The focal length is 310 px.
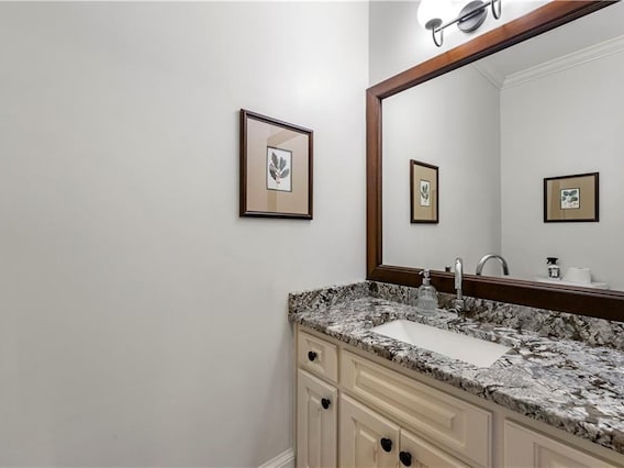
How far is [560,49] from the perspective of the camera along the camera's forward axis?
1140 mm

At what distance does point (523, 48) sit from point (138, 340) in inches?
69.6

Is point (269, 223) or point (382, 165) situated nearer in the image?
point (269, 223)

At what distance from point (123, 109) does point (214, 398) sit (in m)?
1.09

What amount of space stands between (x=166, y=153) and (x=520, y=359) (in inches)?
51.3

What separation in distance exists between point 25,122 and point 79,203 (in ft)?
0.80

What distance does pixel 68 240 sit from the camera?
0.88 metres

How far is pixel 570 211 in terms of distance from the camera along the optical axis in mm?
1142

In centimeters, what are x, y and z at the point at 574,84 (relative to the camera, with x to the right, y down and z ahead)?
(93, -53, 112)

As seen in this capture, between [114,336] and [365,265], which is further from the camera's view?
[365,265]

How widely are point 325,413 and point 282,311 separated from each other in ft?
1.45

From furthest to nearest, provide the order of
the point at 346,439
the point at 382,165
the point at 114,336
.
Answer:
the point at 382,165
the point at 346,439
the point at 114,336

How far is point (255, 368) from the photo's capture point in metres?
1.30

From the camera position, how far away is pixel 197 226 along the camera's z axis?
112cm

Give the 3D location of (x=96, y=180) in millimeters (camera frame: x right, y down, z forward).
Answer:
(-663, -164, 919)

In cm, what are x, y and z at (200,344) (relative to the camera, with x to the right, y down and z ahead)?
(-42, 42, 114)

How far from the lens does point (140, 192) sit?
1.00 m

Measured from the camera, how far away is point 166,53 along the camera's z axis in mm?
1051

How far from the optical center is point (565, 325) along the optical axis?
3.62ft

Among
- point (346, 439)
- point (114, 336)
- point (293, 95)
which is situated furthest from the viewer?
point (293, 95)

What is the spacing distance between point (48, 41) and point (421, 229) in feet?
5.24

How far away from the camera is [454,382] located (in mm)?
818

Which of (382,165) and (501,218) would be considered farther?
(382,165)
